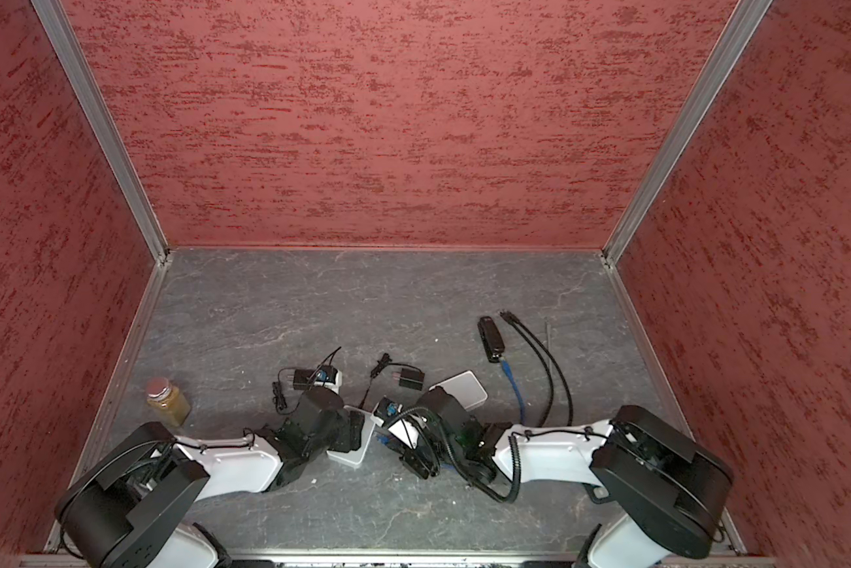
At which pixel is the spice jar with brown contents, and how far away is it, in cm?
(170, 401), 86.6 cm
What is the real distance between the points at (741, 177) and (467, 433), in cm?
69.1
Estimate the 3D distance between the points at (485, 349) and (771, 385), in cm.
48.4
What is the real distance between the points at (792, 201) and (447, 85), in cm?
60.8
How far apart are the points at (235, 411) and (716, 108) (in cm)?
111.9
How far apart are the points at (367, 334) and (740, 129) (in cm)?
81.5
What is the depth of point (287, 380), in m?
0.986
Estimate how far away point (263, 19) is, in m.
0.834
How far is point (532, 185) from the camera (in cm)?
111.9
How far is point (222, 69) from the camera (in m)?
0.906
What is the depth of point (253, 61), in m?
0.894
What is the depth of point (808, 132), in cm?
73.2
